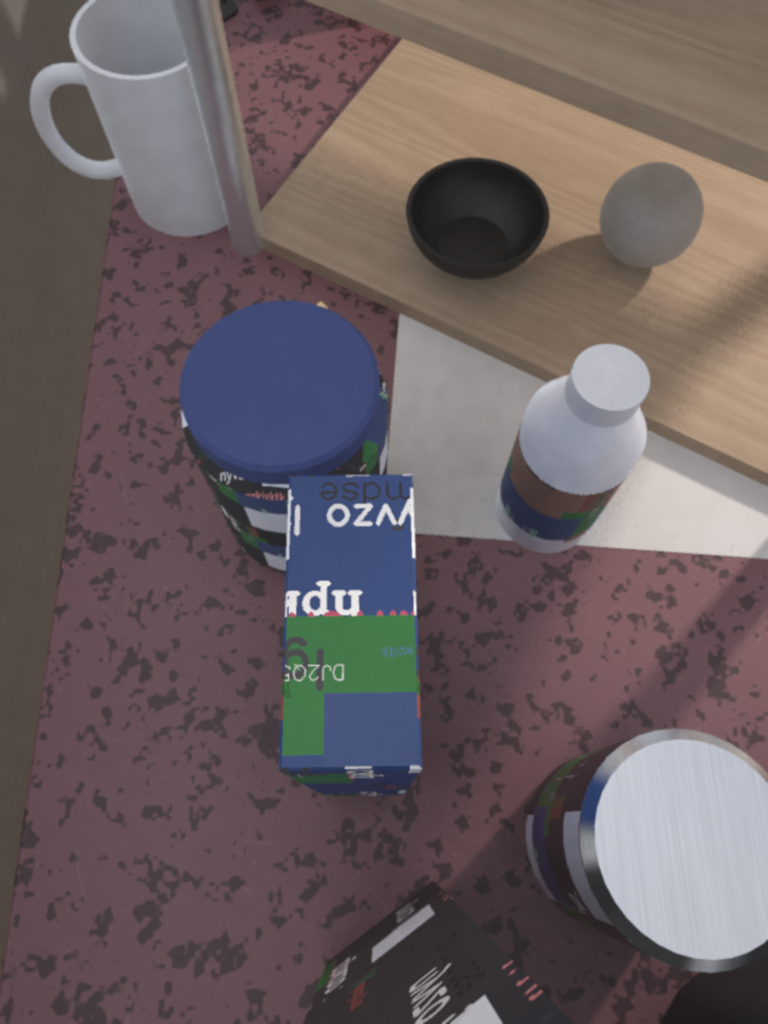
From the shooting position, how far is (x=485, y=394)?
1.446 feet

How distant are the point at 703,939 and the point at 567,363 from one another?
11.58 inches

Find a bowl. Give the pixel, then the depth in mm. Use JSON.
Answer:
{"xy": [477, 217], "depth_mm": 471}

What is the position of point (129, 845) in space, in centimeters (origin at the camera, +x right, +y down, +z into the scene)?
(-11.7, 15.3, 34.9)

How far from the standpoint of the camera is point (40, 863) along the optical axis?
0.346m

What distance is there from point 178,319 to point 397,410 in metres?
0.146

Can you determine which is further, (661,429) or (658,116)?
(661,429)

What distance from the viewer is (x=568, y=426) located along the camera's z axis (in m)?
0.309

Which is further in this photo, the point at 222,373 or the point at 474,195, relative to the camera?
the point at 474,195

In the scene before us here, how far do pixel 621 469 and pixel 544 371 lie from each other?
13.2 cm

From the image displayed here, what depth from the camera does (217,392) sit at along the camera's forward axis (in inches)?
11.68

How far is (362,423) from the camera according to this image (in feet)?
0.960

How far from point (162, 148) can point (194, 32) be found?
0.287 feet

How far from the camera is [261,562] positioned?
1.281ft

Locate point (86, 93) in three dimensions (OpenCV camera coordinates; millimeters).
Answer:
(-319, -449, 820)

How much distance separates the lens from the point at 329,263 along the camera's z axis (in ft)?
1.516

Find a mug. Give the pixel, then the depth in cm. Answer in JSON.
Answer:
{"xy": [138, 113], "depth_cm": 40.1}

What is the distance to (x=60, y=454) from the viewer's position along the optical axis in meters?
0.731

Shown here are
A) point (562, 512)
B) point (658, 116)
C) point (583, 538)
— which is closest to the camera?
point (658, 116)
